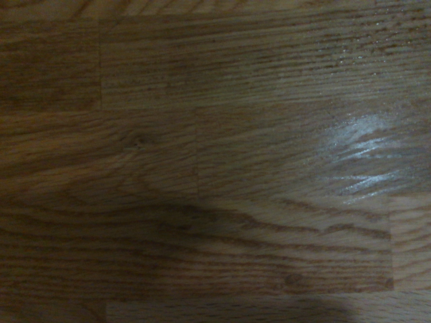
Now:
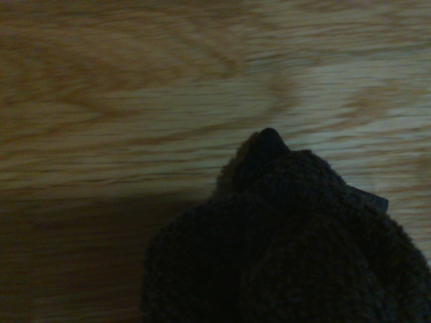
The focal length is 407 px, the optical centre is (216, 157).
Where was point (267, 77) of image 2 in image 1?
out of view
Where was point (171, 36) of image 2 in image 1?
out of view
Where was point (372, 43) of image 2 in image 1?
out of view
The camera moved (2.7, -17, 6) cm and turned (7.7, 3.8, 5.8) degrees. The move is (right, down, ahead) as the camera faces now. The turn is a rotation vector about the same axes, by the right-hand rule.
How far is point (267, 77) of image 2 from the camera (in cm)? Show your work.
Same point in image 1: out of view, so can't triangulate
Depth by eye: about 17.9 cm
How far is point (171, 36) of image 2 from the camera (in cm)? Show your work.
Same point in image 1: out of view, so can't triangulate
Depth by eye: about 17.8 cm
